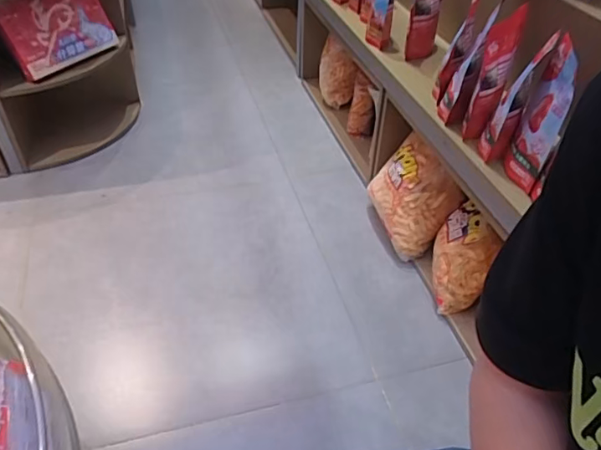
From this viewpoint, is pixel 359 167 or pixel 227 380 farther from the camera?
pixel 359 167

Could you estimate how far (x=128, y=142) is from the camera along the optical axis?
180.2 cm

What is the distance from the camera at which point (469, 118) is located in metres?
1.048

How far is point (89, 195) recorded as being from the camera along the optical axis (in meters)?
1.634

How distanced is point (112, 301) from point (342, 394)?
63.4 cm

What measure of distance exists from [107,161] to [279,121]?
601 millimetres

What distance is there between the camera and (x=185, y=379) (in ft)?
3.902

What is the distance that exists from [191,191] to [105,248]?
12.85 inches

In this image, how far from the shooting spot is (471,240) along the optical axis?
1176 millimetres

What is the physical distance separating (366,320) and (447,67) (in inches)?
24.80

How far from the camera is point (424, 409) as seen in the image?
112.0 cm

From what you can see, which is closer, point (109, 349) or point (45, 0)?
point (109, 349)

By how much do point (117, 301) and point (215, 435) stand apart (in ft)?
1.476

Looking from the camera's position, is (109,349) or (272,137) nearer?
(109,349)

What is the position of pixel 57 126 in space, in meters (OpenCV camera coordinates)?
(-0.798, -0.323, 1.695)

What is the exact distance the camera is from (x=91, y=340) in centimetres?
125.1

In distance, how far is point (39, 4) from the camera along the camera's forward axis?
1.543 m

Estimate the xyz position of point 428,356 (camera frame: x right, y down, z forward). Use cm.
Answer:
(30.2, 31.2, 122.1)

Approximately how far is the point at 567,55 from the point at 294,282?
0.832 metres

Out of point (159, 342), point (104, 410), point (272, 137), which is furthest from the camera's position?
point (272, 137)

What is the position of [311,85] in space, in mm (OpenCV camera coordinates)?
(43, -524, 1944)

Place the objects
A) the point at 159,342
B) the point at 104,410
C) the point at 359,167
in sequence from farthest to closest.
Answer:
1. the point at 359,167
2. the point at 159,342
3. the point at 104,410

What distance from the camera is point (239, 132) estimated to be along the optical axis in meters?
1.833
